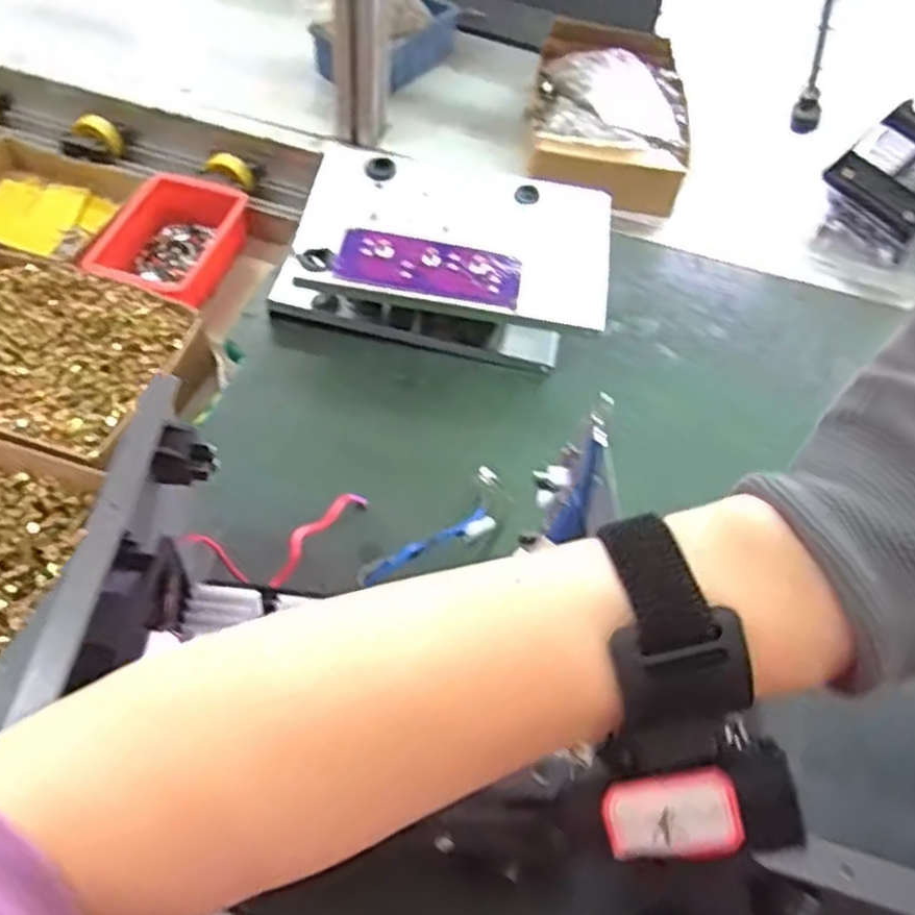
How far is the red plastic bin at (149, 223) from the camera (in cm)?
76.9
